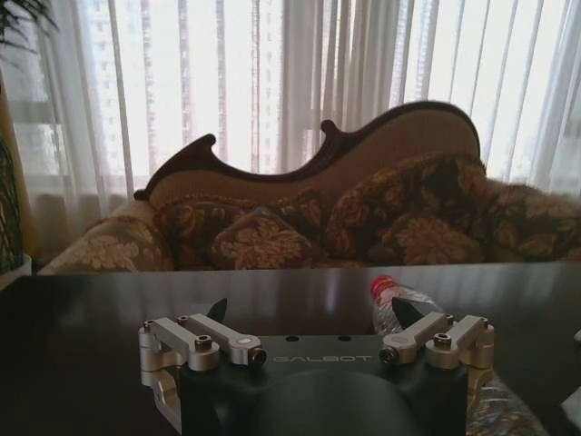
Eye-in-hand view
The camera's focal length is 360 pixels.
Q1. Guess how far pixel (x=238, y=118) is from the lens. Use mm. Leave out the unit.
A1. 2164

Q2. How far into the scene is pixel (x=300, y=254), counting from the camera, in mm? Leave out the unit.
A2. 1326

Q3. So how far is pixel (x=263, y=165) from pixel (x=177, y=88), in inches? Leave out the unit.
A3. 26.4

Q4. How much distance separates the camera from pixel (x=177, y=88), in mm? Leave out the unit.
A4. 2060

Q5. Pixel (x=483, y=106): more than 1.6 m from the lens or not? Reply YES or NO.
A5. YES

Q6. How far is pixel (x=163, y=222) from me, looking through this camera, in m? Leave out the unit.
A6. 1.417

